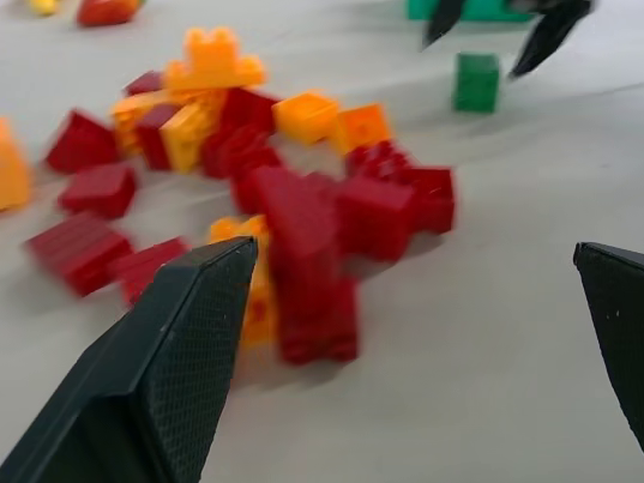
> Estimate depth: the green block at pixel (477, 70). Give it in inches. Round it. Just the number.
13
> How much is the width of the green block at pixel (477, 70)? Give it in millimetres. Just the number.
31
